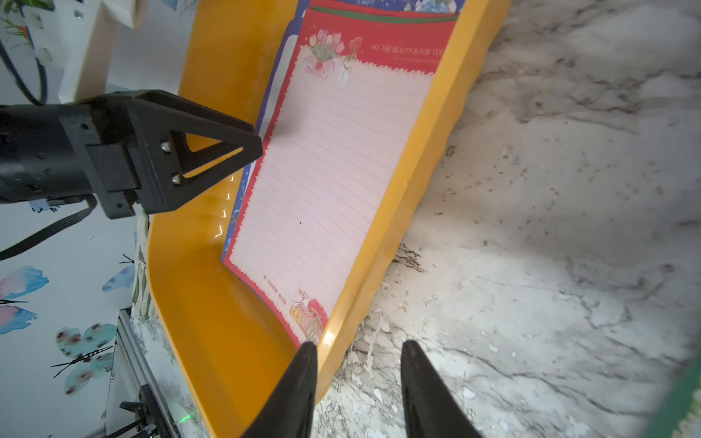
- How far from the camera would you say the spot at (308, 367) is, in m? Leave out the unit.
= 0.082
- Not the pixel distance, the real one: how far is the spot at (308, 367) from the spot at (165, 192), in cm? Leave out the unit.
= 13.7
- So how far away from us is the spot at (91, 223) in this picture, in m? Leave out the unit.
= 0.480
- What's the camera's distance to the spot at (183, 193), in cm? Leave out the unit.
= 16.2
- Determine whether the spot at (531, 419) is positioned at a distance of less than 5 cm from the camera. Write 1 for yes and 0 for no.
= 0
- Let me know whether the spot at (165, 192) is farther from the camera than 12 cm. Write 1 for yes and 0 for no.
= 1
